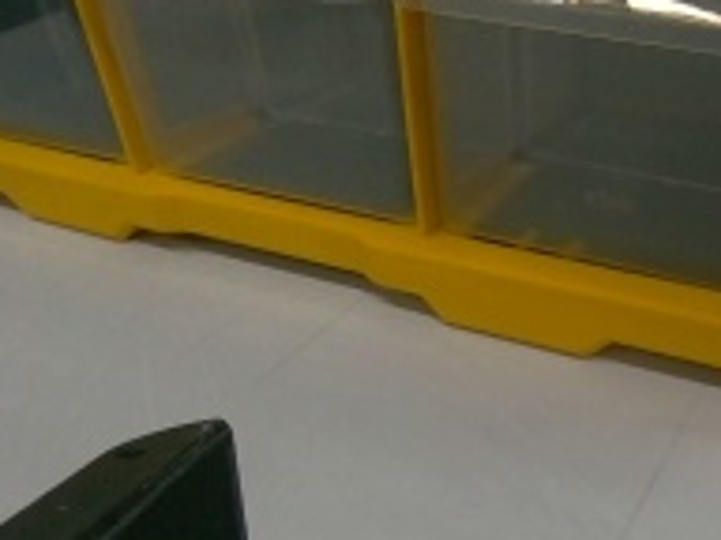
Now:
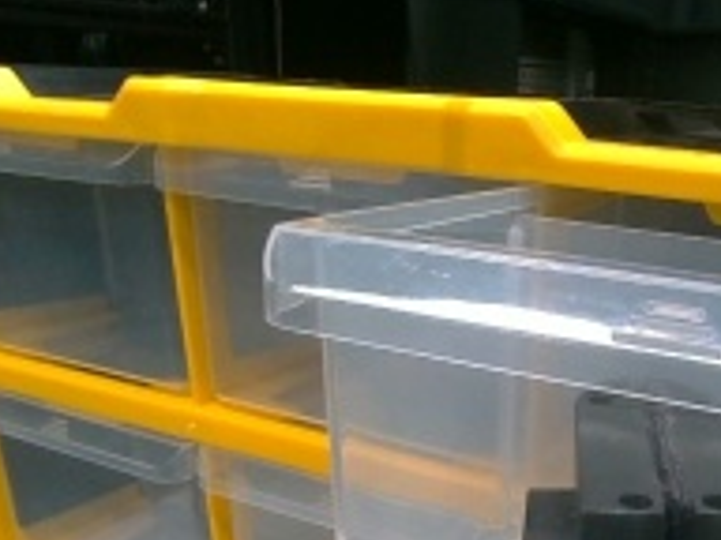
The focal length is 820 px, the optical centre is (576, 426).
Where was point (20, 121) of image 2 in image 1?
out of view
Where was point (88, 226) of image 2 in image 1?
out of view
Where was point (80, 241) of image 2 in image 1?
out of view
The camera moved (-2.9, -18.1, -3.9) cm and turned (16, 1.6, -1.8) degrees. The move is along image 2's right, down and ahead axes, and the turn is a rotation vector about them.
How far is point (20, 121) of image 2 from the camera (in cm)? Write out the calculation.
In image 1: out of view, so can't triangulate
Depth by eye ≈ 24.4 cm
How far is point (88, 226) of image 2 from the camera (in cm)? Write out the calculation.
In image 1: out of view, so can't triangulate
Depth by eye ≈ 27.3 cm
